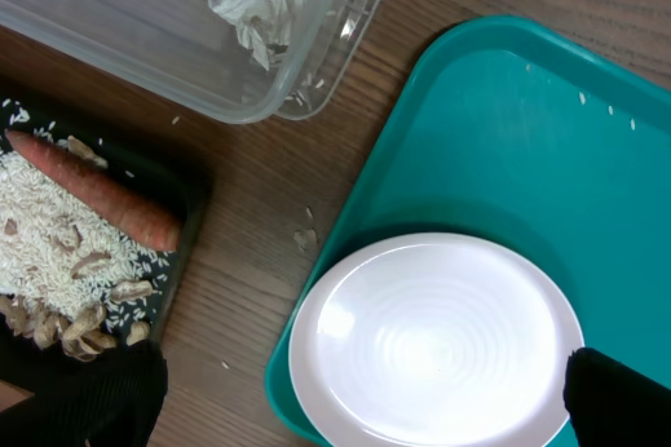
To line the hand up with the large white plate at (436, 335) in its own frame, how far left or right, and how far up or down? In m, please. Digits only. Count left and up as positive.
-0.047, -0.126
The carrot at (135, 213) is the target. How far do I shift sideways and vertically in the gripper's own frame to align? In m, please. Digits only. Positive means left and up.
0.139, -0.037
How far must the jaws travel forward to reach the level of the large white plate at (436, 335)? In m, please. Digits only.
0.150
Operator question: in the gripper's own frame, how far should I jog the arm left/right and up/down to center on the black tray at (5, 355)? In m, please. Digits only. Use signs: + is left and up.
0.266, -0.155
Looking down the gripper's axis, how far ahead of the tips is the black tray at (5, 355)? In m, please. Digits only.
0.158
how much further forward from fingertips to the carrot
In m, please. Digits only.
0.154
